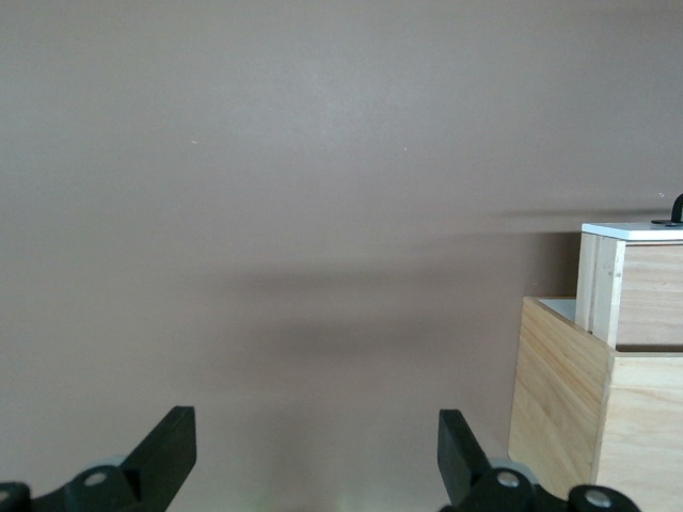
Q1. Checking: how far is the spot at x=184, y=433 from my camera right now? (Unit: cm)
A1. 14.1

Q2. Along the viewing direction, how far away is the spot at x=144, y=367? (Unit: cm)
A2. 59.8

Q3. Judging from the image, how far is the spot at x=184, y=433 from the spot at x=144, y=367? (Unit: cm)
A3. 52.3

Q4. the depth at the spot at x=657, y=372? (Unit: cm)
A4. 38.2

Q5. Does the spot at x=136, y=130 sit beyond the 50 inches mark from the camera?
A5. no

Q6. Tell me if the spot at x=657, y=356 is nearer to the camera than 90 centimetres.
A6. yes

